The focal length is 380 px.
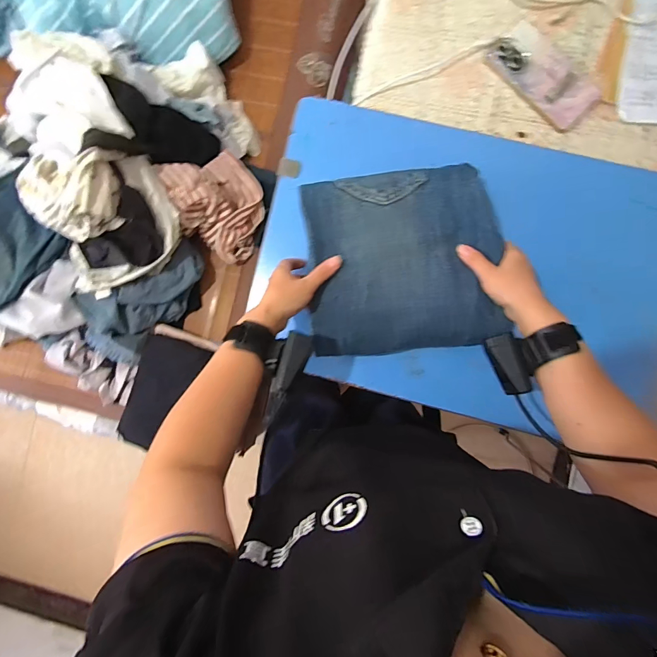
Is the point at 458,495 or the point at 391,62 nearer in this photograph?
the point at 458,495

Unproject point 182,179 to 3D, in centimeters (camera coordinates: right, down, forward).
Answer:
(-29.8, -30.5, 77.0)

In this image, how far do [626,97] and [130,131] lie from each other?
84.0 cm

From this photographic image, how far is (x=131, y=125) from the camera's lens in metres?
0.743

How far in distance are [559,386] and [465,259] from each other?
0.185m

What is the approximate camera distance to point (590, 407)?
37.3 centimetres

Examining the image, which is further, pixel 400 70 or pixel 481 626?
pixel 400 70

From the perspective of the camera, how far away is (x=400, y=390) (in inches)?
21.86

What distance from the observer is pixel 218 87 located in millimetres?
855

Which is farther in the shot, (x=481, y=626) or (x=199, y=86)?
(x=199, y=86)

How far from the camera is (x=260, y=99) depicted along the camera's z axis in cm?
95.1

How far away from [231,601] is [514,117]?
26.07 inches

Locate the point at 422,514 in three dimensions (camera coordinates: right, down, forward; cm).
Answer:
(5.3, 10.5, 21.4)

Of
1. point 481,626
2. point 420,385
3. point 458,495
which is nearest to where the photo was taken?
point 481,626

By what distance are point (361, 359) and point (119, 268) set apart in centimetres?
55.1

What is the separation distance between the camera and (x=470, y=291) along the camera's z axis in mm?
477

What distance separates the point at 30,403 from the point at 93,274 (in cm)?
46.5

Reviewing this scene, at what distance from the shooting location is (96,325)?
799 mm

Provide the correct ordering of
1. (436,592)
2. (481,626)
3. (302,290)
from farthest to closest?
(302,290) → (481,626) → (436,592)

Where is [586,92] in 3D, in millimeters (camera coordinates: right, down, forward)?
(364, -333, 532)

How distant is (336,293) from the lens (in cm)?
48.6

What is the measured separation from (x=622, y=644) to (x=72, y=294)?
0.926 metres

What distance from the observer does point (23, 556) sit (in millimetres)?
1418
